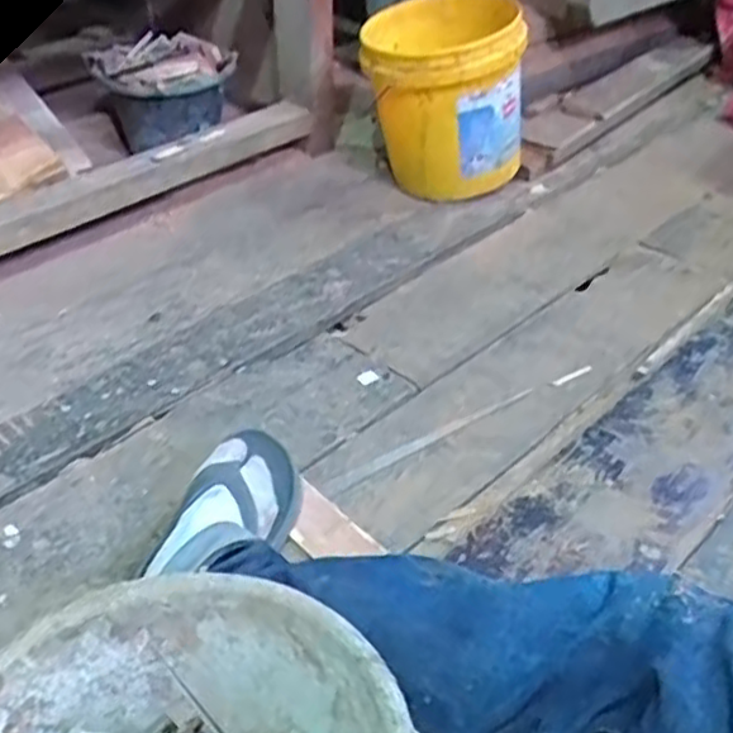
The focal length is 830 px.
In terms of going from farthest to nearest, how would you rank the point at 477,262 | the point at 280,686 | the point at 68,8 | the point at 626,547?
the point at 68,8 > the point at 477,262 > the point at 626,547 > the point at 280,686

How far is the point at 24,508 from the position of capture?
88.7cm

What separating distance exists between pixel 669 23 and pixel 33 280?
1.66m

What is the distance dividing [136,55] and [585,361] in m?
0.97

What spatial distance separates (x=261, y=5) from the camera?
1.51 metres

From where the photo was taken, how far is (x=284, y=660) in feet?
1.85

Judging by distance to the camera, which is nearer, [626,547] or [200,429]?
[626,547]

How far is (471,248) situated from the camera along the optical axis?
4.293 feet

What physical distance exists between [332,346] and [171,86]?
60.4cm

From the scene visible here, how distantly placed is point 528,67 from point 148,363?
1159mm

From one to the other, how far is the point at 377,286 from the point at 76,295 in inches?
17.27

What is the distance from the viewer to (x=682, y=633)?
467mm

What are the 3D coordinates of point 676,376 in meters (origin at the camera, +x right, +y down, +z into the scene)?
(0.389, 0.013, 1.035)

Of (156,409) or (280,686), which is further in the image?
(156,409)

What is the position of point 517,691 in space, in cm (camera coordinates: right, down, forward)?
(9.3, 20.1, 50.7)

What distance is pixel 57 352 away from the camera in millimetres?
1108

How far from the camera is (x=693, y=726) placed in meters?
0.43

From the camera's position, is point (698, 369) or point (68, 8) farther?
point (68, 8)

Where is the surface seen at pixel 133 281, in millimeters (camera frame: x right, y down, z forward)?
(-349, -127, 1243)

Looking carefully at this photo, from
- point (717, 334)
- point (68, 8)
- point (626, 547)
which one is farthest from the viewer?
point (68, 8)

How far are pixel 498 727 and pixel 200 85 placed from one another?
1223 mm

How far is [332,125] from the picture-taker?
5.061 feet

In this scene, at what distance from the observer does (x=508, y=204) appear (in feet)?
4.67
